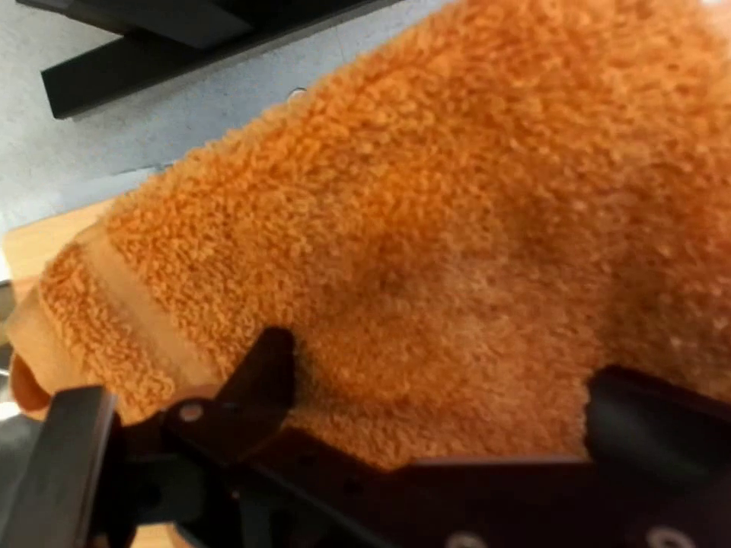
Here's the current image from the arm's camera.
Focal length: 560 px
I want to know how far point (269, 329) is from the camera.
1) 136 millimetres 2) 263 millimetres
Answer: 1)
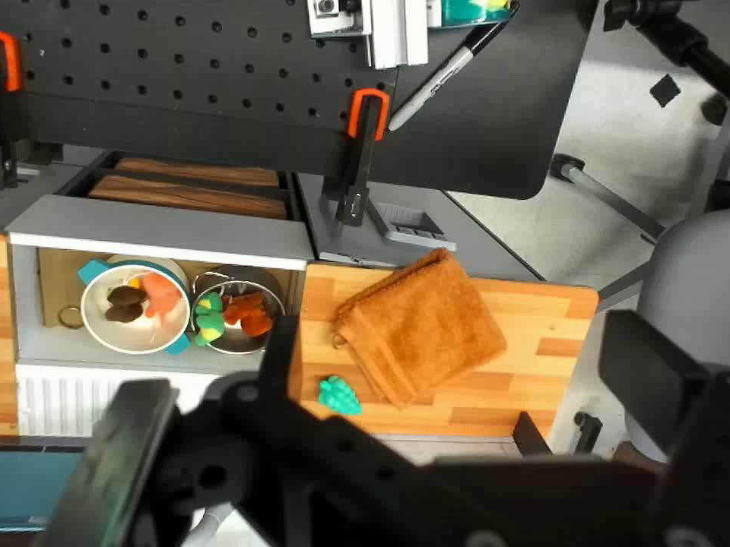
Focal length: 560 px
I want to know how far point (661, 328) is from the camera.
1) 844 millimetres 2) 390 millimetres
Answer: 1)
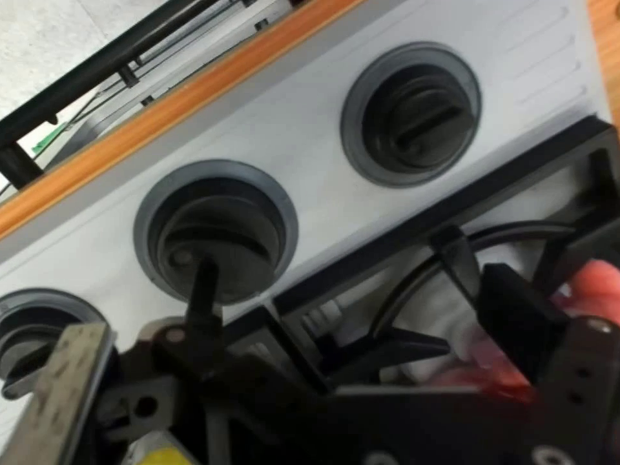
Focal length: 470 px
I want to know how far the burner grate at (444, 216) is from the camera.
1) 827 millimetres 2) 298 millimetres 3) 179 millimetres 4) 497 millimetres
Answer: 3)
